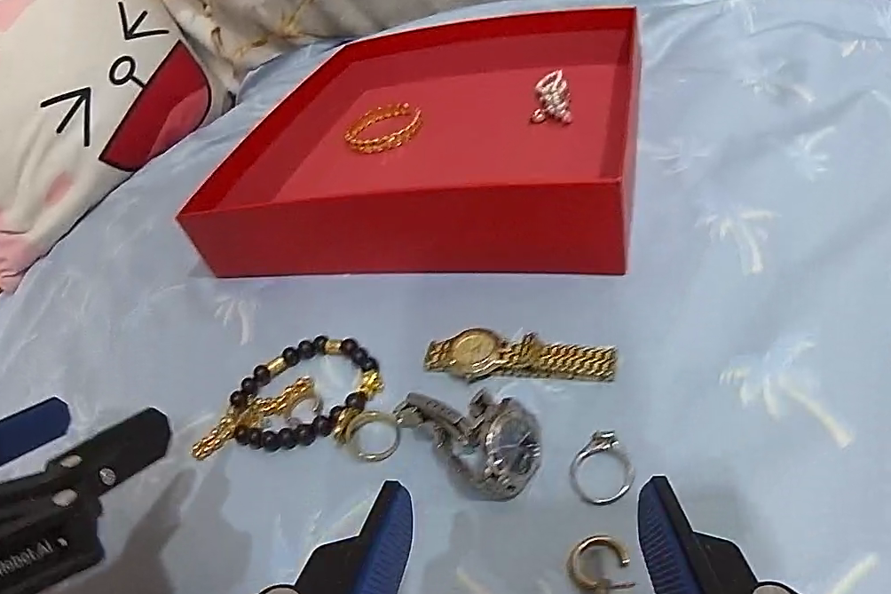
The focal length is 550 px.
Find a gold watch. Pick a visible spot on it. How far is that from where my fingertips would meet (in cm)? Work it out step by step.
Where the fingertips would meet: at (530, 510), depth ≈ 12.9 cm
Gold watch: at (476, 352), depth ≈ 21.1 cm
Ahead = object depth − fingertip depth = 21.1 − 12.9 = 8.2 cm
Right of the fingertips ≈ -2.0 cm
Down from the fingertips ≈ -3.9 cm
Straight-line distance = √(ahead² + right² + down²) = √(8.2² + (-2.0)² + (-3.9)²) = 9.3 cm
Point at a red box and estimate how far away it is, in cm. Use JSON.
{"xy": [490, 188], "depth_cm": 20.9}
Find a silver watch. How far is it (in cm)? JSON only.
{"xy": [490, 445], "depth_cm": 16.7}
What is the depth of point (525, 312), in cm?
22.9
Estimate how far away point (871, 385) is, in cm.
17.6
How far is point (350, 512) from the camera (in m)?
0.181
